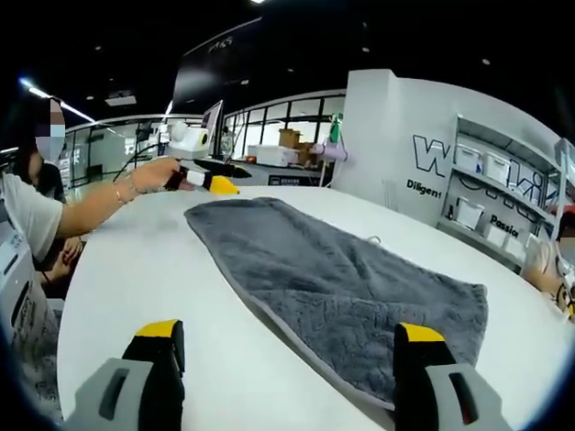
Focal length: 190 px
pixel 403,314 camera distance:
0.187m
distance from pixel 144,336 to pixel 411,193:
2.534m
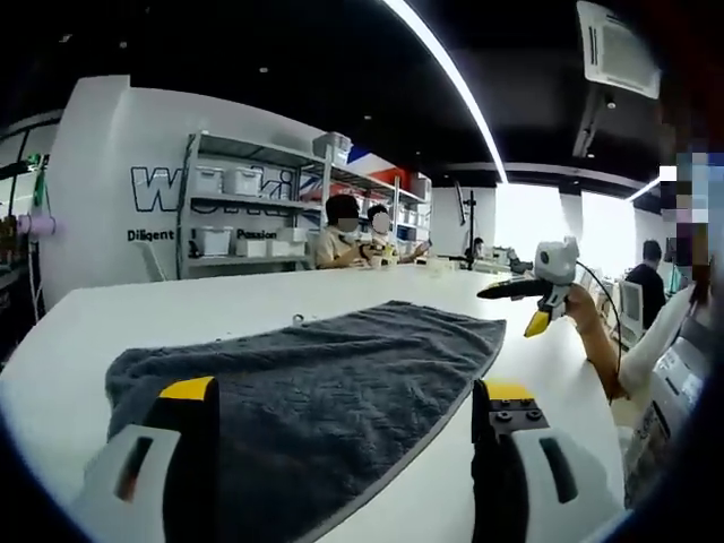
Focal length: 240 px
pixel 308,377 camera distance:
0.272m
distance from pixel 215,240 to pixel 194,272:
0.432m
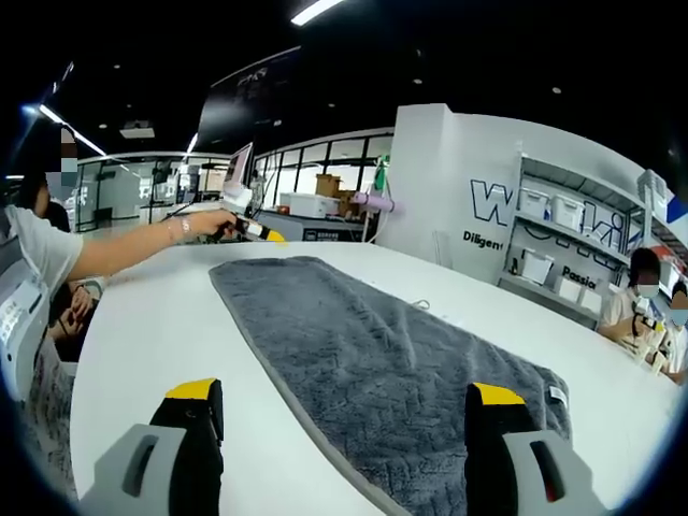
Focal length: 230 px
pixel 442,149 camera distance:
2.441m
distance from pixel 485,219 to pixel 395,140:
1.703m
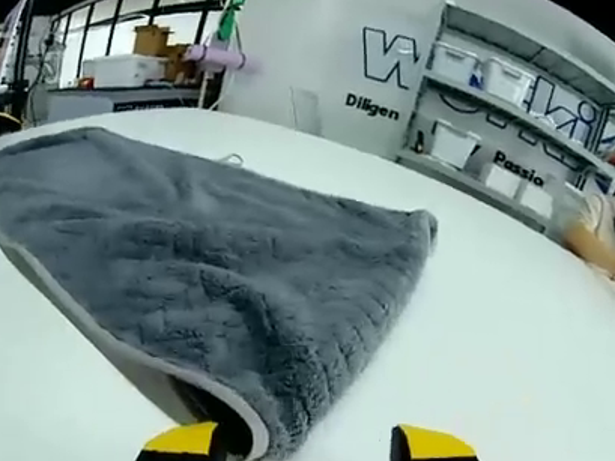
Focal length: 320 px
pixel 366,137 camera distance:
2.351m
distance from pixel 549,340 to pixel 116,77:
2.535m
